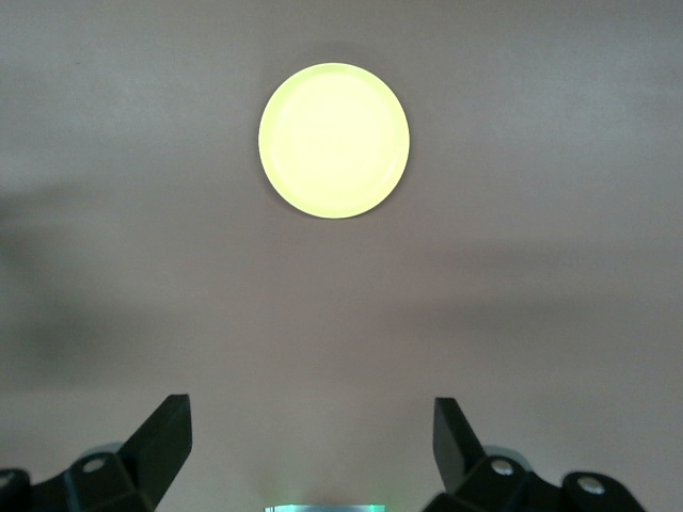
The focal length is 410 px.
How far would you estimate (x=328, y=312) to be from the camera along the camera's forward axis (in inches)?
22.42

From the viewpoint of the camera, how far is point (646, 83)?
510 millimetres

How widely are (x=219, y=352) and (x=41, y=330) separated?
9.77 inches

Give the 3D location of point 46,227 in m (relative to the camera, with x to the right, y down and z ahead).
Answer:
(-0.391, -0.039, 0.537)

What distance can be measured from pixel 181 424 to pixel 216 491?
593 millimetres

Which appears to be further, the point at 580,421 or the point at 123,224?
the point at 580,421

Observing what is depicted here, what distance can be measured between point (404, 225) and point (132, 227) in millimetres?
357

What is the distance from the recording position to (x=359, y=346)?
1.908ft

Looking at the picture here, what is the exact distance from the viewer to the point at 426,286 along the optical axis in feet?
1.849

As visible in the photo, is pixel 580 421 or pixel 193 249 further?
pixel 580 421

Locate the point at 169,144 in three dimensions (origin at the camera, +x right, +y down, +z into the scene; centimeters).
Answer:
(-22.0, -14.2, 51.7)

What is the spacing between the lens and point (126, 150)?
0.518 m

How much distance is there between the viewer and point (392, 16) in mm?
489

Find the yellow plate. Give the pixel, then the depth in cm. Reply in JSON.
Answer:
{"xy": [333, 140], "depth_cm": 51.4}

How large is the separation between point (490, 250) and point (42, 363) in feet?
2.117

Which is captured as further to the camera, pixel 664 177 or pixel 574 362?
pixel 574 362

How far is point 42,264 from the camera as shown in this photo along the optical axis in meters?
0.548

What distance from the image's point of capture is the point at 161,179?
52.6cm
